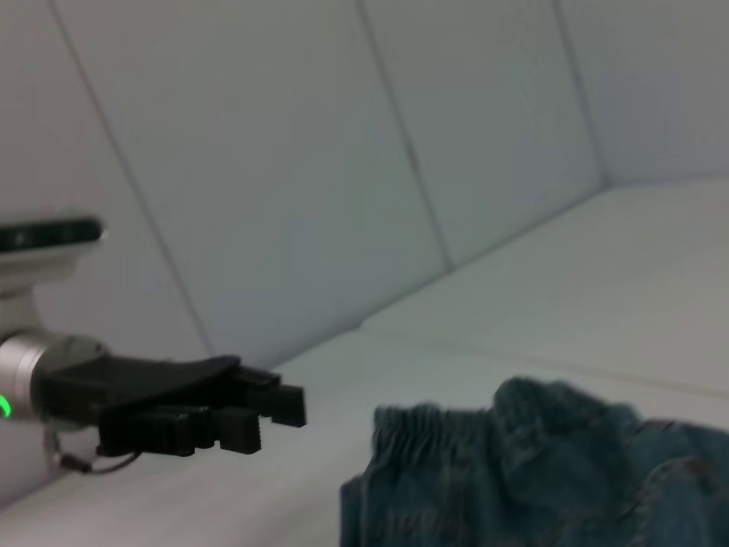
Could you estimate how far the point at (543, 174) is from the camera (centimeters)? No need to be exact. ~114 centimeters
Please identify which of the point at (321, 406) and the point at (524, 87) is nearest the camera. the point at (321, 406)
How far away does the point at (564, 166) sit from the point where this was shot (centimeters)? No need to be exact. ~116 centimeters
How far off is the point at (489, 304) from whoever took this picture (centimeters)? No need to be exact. ~87 centimeters
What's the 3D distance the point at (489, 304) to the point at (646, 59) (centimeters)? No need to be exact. ~49 centimeters
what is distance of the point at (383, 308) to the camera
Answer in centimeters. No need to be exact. ~101 centimeters
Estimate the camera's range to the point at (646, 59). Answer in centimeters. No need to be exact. ~106 centimeters
